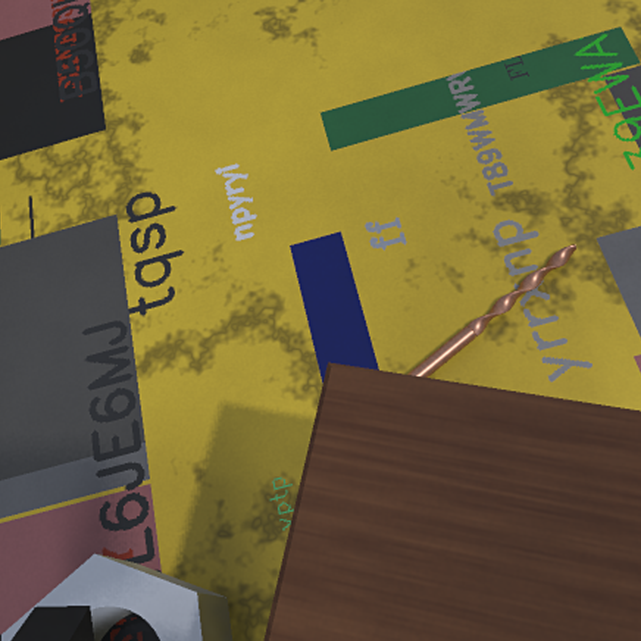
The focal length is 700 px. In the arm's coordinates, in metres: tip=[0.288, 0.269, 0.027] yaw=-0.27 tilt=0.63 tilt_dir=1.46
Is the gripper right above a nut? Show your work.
Nut: pixel (169, 612)
Spot straight below the gripper: (424, 635)
Gap right in the image ~ -0.046 m
Gap up in the image ~ 0.005 m
Image right, in the arm's axes = (cos(yaw), sin(yaw)) = (cos(-0.27), sin(-0.27)) = (0.964, -0.267)
Image up, in the arm's axes = (-sin(yaw), cos(yaw)) = (0.267, 0.964)
Move = gap right * image right + gap up * image up = -0.046 * (0.964, -0.267) + 0.005 * (0.267, 0.964) = (-0.043, 0.017) m
Goal = tip + move = (0.288, 0.269) + (-0.043, 0.017) = (0.245, 0.286) m
Distance to move = sqrt((-0.043)**2 + 0.017**2) = 0.046 m
Lined up (within 0.02 m)? 0.046 >= 0.02, so no
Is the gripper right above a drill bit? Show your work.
Drill bit: pixel (496, 310)
Spot straight below the gripper: (424, 635)
Gap right in the image ~ 0.022 m
Gap up in the image ~ 0.068 m
Image right, in the arm's axes = (cos(yaw), sin(yaw)) = (cos(-0.27), sin(-0.27)) = (0.964, -0.267)
Image up, in the arm's axes = (-sin(yaw), cos(yaw)) = (0.267, 0.964)
Move = gap right * image right + gap up * image up = 0.022 * (0.964, -0.267) + 0.068 * (0.267, 0.964) = (0.039, 0.060) m
Goal = tip + move = (0.288, 0.269) + (0.039, 0.060) = (0.327, 0.329) m
Distance to move = sqrt(0.039**2 + 0.060**2) = 0.072 m
Lined up (within 0.02 m)? 0.072 >= 0.02, so no
